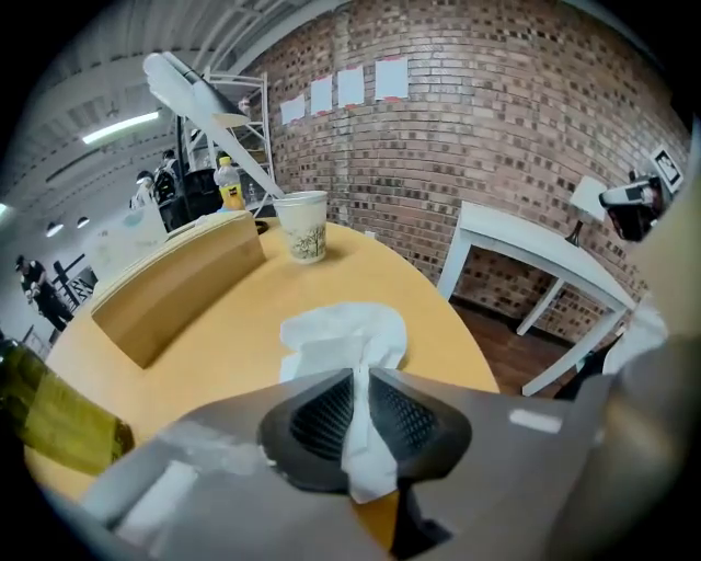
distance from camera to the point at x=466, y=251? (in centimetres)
about 49.5 cm

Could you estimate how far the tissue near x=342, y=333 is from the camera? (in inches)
about 5.5 in

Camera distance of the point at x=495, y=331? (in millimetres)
about 989 mm

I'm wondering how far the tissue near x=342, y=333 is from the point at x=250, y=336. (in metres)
about 0.086 m

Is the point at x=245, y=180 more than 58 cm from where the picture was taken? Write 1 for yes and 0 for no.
1

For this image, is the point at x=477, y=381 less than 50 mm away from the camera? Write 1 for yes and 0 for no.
0

